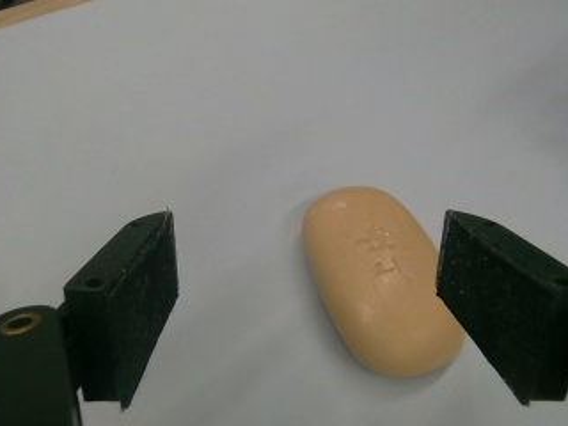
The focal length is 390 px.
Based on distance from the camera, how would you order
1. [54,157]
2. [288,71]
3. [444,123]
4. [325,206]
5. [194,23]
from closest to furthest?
[325,206], [54,157], [444,123], [288,71], [194,23]

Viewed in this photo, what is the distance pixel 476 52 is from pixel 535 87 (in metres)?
0.051

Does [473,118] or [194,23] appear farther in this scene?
[194,23]

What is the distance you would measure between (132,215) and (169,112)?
8.2 cm

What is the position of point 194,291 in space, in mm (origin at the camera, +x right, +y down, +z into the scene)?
(-43, 37, 180)

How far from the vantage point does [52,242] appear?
0.630 ft

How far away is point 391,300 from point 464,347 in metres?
0.045

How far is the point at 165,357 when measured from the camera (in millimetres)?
163

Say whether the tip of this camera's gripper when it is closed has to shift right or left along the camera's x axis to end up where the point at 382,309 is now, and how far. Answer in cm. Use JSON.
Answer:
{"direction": "right", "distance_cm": 3.5}

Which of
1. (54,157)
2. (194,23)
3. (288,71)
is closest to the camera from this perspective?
(54,157)

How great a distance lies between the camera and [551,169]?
0.770 ft

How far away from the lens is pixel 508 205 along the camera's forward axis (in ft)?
0.717

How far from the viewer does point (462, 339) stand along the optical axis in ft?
0.537

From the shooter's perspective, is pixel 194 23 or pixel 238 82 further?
pixel 194 23

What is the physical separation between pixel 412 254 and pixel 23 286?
18.1cm

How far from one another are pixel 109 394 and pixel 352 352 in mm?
113

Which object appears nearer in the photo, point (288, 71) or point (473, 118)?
point (473, 118)

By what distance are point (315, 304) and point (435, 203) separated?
0.092 meters

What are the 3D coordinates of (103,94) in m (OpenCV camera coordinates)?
(-0.124, -0.081, 0.258)

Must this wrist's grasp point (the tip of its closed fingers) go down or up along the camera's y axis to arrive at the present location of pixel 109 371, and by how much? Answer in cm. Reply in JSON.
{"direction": "down", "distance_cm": 2.1}

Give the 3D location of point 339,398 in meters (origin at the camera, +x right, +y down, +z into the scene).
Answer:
(0.023, 0.076, 0.157)

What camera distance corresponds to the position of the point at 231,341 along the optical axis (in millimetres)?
168

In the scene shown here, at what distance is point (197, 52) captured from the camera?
289 millimetres

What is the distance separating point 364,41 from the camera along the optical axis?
0.998ft

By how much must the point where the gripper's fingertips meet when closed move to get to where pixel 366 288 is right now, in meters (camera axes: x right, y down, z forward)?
(0.029, 0.024, 0.047)

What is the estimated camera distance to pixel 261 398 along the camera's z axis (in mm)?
156

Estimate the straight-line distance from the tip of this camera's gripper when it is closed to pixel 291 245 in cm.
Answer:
8.4
